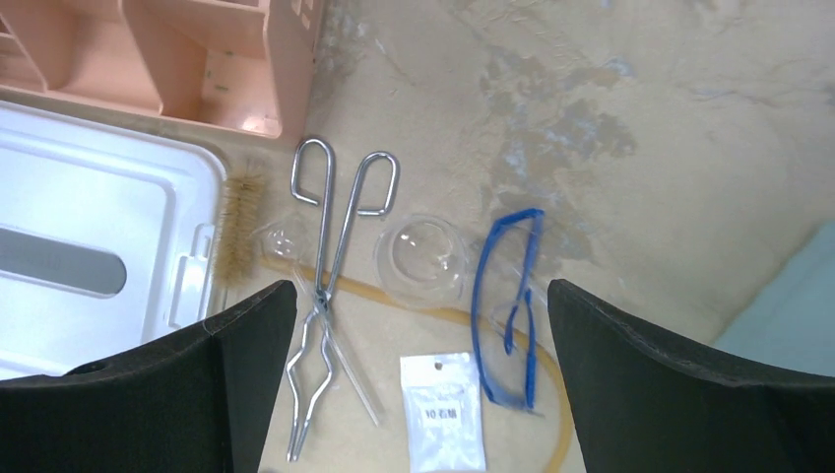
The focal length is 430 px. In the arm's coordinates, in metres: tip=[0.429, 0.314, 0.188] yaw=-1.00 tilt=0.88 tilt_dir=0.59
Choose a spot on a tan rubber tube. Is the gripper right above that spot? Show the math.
Tan rubber tube: at (280, 265)
Going straight down, the gripper lands at: (428, 260)
Gap right in the image ≈ -0.113 m
Gap up in the image ≈ -0.004 m
Image right, in the arm's axes = (cos(yaw), sin(yaw)) = (cos(-1.00), sin(-1.00)) = (0.540, -0.841)
Image up, in the arm's axes = (-sin(yaw), cos(yaw)) = (0.841, 0.540)
Move = gap right × image right + gap up × image up = -0.113 × (0.540, -0.841) + (-0.004) × (0.841, 0.540) = (-0.064, 0.093) m
Target = tip + move = (0.429, 0.314) + (-0.064, 0.093) = (0.365, 0.407) m
Length of the move = √((-0.064)² + 0.093²) = 0.113 m
Lined up (within 0.02 m)? 0.113 ≥ 0.02, so no
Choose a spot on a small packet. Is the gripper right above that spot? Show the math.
Small packet: at (439, 376)
Going straight down, the gripper lands at: (428, 260)
Gap right in the image ≈ 0.008 m
Gap up in the image ≈ -0.089 m
Image right, in the arm's axes = (cos(yaw), sin(yaw)) = (cos(-1.00), sin(-1.00)) = (0.540, -0.841)
Image up, in the arm's axes = (-sin(yaw), cos(yaw)) = (0.841, 0.540)
Move = gap right × image right + gap up × image up = 0.008 × (0.540, -0.841) + (-0.089) × (0.841, 0.540) = (-0.071, -0.055) m
Target = tip + move = (0.429, 0.314) + (-0.071, -0.055) = (0.358, 0.259) m
Length of the move = √((-0.071)² + (-0.055)²) = 0.090 m
Lined up (within 0.02 m)? 0.090 ≥ 0.02, so no
